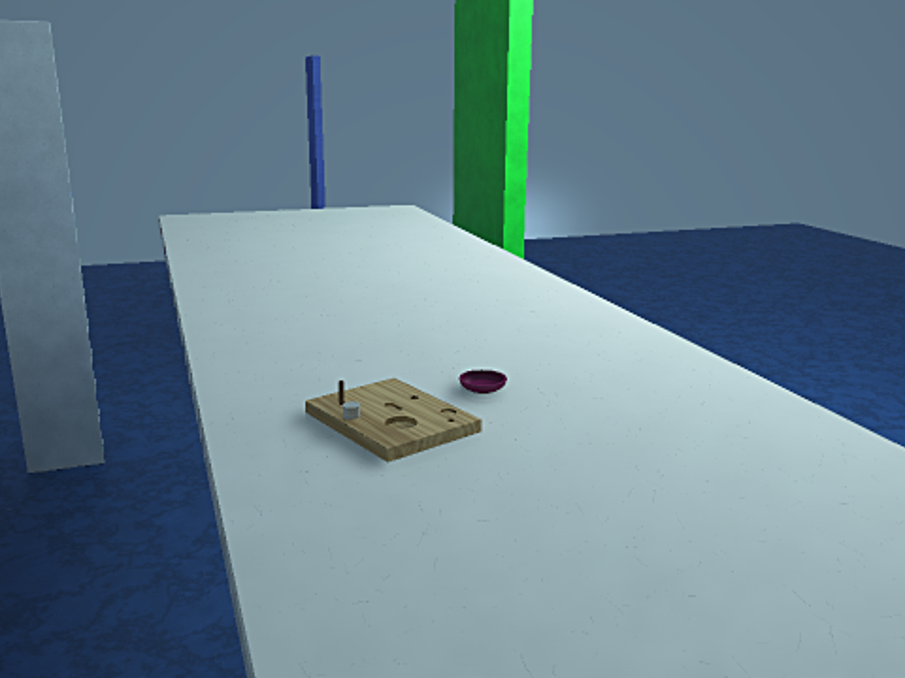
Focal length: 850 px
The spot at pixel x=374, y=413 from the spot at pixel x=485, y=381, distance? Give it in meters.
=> 0.17
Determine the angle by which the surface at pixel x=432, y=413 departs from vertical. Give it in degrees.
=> 89
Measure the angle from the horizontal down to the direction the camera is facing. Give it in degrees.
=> 18
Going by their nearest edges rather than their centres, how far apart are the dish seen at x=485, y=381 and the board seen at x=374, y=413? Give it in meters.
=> 0.05
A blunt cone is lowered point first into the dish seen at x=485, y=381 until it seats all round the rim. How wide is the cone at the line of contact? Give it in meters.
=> 0.05
